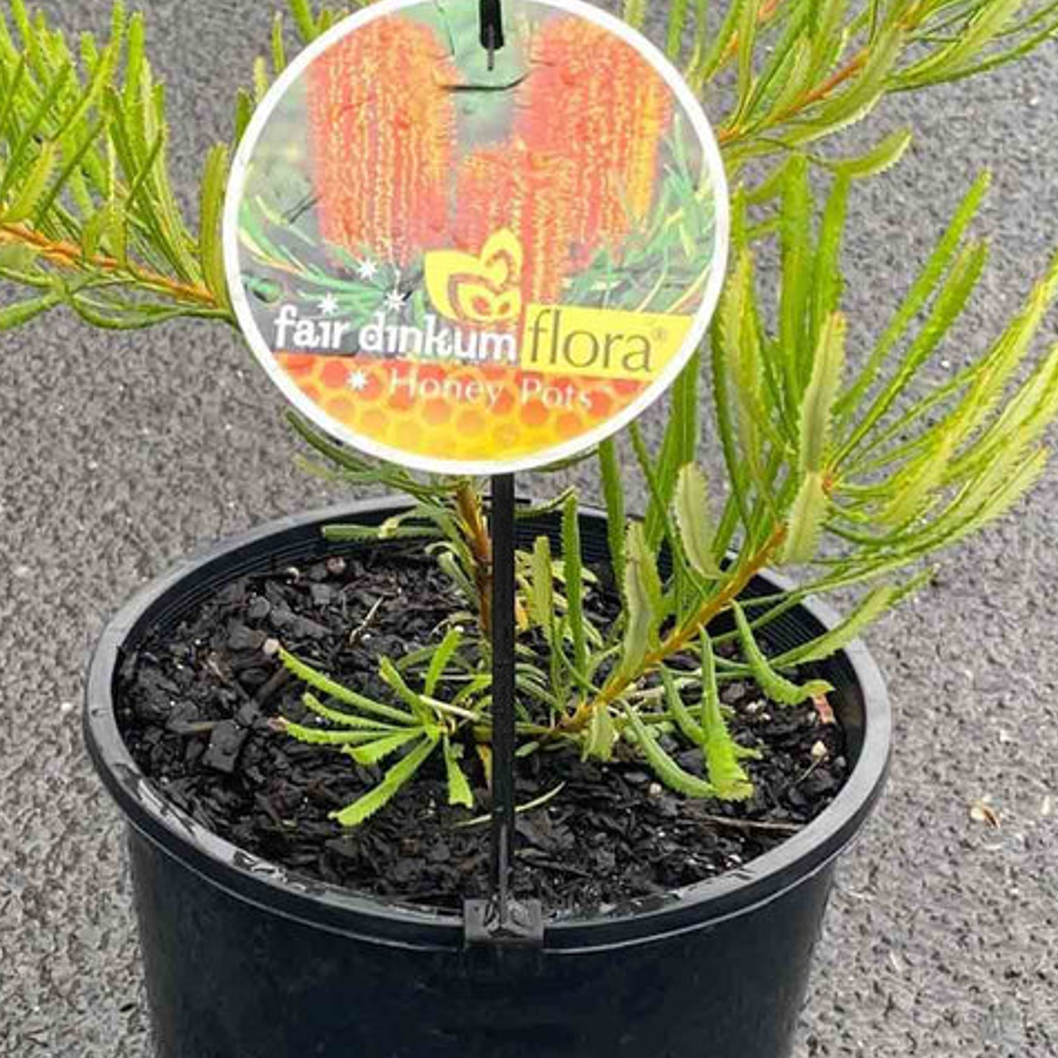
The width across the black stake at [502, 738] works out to 5 mm.
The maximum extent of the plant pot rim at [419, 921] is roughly 193 mm.
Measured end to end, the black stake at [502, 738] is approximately 110 mm.
